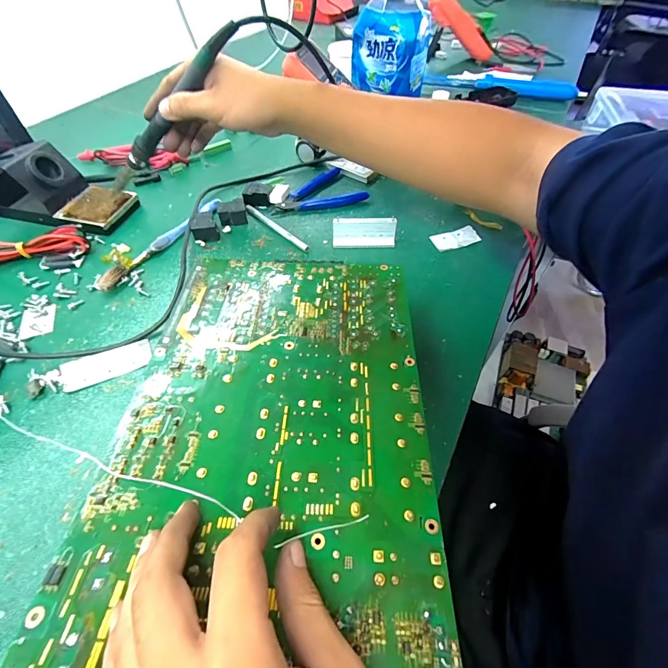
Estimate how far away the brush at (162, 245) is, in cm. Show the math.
Edge pixels: (96, 288), (219, 199)
True size across the view ≈ 17.3 cm
Apparent size = √((219 - 96)² + (288 - 199)²) = 152 px
Focal length ≈ 360 px
Depth = focal length × true size / apparent size = 360 × 17.3 / 152 = 41.0 cm
